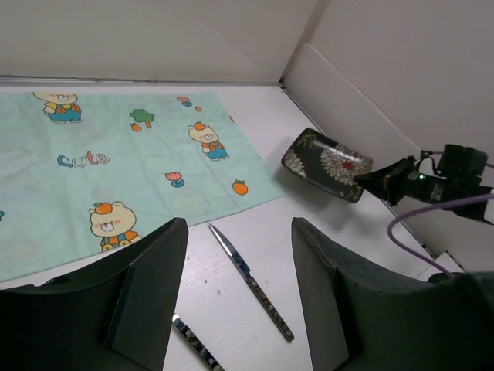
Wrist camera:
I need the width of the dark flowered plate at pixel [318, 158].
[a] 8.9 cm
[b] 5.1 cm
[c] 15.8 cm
[c] 15.8 cm
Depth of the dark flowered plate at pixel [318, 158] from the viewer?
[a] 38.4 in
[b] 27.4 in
[b] 27.4 in
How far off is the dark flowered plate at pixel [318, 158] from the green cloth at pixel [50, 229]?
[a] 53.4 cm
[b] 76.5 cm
[a] 53.4 cm
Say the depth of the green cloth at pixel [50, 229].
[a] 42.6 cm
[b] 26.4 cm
[a] 42.6 cm
